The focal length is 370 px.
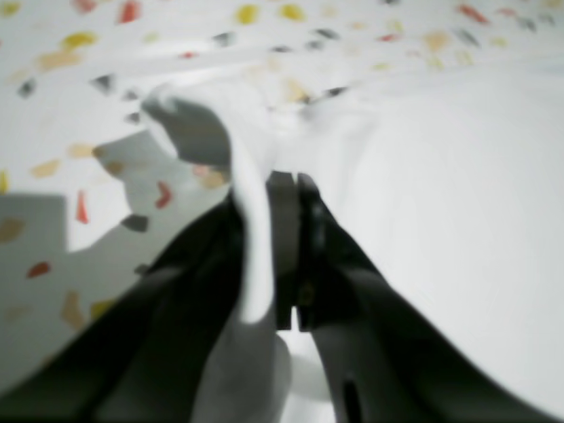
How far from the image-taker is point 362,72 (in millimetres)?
199

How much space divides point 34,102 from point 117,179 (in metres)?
0.047

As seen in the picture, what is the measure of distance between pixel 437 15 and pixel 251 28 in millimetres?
115

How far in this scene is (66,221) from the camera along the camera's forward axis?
5.55 inches

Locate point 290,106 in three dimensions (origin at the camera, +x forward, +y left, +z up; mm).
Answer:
(181, -4, 50)

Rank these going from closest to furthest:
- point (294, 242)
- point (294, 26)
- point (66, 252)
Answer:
point (294, 242) → point (66, 252) → point (294, 26)

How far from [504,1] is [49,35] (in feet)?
0.863

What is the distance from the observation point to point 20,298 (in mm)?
129

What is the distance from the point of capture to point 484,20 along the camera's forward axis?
9.18 inches

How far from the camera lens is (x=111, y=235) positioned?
0.144 meters

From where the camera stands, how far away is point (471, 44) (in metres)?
0.224

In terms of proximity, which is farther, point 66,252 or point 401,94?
point 401,94

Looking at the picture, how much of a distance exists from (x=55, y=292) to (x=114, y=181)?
0.048 metres

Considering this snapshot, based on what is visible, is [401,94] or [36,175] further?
[401,94]

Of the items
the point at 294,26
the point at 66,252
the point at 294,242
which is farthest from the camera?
the point at 294,26

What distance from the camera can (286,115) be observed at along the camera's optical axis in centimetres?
17.8

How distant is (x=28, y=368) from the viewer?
12.4 centimetres

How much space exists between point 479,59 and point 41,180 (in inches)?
9.38

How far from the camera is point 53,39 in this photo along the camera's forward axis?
161 mm

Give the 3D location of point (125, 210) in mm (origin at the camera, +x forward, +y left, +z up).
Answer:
(148, 64, 0)

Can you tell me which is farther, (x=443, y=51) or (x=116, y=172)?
(x=443, y=51)

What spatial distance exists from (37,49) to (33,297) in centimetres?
10.6

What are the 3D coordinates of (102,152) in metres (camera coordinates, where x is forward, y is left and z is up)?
(0.152, 0.075, 0.024)
